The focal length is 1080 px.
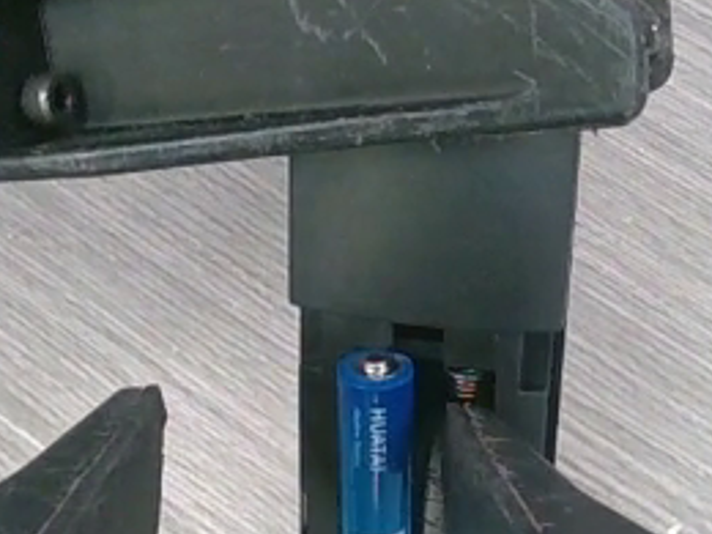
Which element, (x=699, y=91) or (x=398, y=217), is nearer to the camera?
(x=398, y=217)

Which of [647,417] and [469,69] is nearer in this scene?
[469,69]

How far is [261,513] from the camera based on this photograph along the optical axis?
1.140ft

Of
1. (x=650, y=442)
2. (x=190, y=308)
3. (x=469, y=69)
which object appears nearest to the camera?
(x=469, y=69)

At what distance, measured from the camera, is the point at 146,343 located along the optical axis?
0.36m

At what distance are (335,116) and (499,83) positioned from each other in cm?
2.0

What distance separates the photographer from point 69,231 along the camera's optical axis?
0.37 meters

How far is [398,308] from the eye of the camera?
0.14 m

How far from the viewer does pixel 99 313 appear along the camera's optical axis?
36.5 cm

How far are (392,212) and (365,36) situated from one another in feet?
0.08

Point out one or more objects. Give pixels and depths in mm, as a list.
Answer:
- remote control (436, 234): 140 mm
- blue battery (376, 488): 149 mm

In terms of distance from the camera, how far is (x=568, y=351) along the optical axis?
0.35 meters

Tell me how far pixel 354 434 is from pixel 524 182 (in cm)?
4.1

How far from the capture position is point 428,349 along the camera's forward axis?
0.15 meters

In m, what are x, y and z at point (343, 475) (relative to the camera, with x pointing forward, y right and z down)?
(0.151, -0.002, 0.029)

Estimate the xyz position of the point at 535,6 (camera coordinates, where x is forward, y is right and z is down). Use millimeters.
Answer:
(121, 20, -29)

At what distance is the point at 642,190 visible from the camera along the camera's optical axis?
35.3 cm

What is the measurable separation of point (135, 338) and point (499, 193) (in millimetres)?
246
